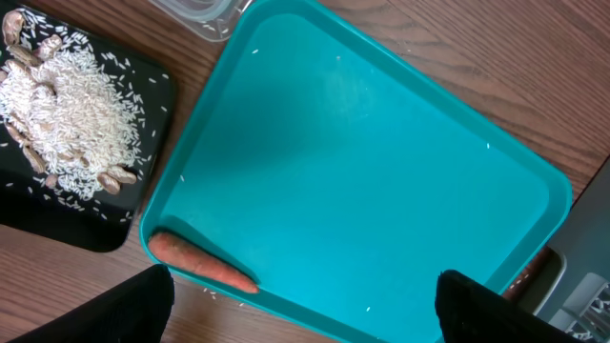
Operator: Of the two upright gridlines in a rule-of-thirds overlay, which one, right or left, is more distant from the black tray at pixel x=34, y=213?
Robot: right
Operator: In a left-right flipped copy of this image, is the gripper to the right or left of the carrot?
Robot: left
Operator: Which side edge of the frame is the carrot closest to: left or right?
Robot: left
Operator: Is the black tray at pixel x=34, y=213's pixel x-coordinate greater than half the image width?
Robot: no
